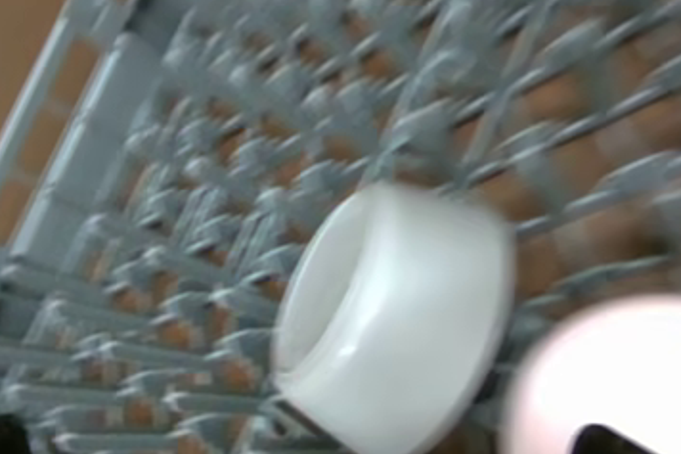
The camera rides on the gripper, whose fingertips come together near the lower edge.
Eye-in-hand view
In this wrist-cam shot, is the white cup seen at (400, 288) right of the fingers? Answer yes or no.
Yes

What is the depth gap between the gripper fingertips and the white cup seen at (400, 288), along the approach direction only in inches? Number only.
4.8

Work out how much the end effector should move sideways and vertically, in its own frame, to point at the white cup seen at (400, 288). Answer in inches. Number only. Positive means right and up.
(1.4, -1.8)

